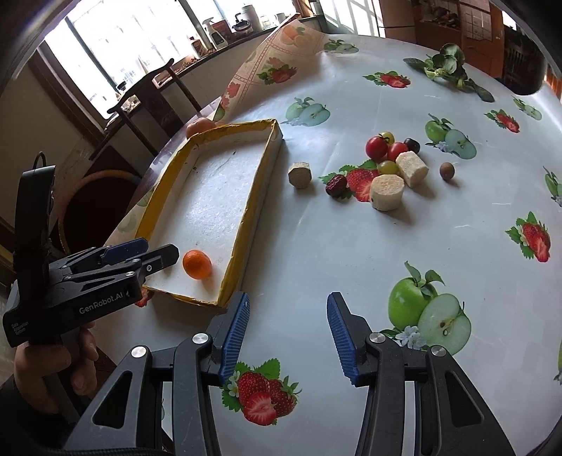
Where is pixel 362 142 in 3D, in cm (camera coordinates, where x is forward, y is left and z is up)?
(28.1, -11.1, 14.5)

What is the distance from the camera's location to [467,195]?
19.5 cm

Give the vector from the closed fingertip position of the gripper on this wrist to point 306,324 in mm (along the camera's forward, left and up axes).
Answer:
(60, -17, -40)

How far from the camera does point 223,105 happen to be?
0.414 metres

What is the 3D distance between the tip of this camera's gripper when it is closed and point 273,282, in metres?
0.095

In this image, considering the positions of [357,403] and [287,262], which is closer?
[357,403]

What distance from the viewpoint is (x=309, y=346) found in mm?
178

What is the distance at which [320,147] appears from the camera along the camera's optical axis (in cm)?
30.2

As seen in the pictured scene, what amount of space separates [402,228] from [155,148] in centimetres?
131.3

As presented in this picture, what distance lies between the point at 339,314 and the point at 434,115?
36.2cm

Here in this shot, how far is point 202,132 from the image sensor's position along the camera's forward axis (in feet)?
1.213

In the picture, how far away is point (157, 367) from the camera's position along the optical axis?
6.1 cm

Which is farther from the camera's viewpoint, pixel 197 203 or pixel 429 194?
pixel 197 203

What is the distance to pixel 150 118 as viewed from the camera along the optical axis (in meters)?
0.887

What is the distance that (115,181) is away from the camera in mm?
956

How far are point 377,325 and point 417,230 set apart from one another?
0.109 metres

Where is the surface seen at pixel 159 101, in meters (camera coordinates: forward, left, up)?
(0.852, 0.702, 0.775)

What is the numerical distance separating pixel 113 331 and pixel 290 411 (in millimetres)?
339

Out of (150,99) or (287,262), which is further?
(150,99)

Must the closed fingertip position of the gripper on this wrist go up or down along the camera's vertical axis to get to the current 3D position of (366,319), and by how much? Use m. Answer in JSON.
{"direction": "down", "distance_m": 0.033}

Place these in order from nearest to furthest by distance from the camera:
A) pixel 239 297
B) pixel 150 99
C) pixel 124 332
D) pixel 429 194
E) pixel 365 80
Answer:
1. pixel 239 297
2. pixel 429 194
3. pixel 124 332
4. pixel 365 80
5. pixel 150 99

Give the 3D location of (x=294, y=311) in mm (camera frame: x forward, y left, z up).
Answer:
(200, -8, -67)

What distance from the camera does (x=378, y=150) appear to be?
0.804ft

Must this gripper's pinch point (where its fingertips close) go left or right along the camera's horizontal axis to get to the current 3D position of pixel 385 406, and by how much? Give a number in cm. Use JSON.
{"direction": "right", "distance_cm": 2.7}

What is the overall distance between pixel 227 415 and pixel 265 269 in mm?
171

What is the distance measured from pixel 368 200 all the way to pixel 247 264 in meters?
0.159

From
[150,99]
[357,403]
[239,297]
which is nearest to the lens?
[239,297]
